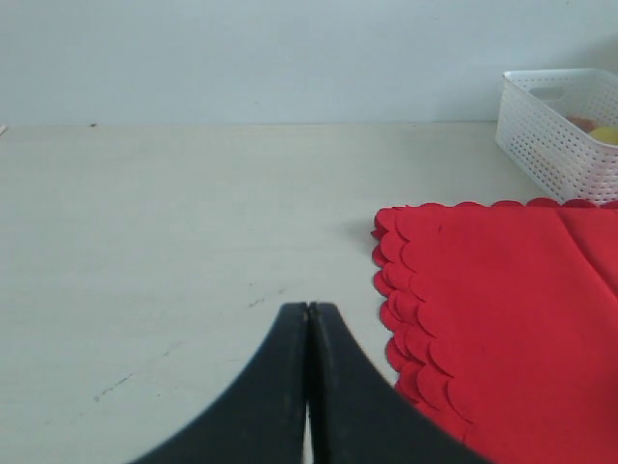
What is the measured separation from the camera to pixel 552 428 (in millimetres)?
294

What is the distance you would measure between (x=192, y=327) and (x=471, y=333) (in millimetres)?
212

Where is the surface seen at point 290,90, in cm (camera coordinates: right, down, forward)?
(-2.4, -16.6, 65.8)

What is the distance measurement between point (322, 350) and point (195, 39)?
591mm

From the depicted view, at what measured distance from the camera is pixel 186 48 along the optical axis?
616mm

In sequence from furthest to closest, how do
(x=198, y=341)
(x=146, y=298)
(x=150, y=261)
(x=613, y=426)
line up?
(x=150, y=261) > (x=146, y=298) > (x=198, y=341) > (x=613, y=426)

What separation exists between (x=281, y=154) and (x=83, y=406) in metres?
0.374

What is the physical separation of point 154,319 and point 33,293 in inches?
4.39

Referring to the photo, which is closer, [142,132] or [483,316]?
[483,316]

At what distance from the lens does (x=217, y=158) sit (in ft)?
1.961

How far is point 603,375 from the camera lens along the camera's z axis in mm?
328

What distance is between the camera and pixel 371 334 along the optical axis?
0.366m

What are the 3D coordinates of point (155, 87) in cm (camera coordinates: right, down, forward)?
(-20.4, -16.6, 64.3)

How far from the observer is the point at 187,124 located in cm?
67.7

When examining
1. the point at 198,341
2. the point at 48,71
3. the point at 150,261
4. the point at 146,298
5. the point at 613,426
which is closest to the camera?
the point at 613,426

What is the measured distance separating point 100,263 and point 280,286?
0.166 metres

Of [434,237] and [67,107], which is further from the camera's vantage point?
[67,107]

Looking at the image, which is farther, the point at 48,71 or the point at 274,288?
the point at 48,71

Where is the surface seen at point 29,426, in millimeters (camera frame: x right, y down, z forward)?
(-176, 137, 304)

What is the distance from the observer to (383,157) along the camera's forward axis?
1.985 feet

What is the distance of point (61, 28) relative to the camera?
1.940ft

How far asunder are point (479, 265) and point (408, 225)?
0.074 m

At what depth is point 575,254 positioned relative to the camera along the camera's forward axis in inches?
16.70
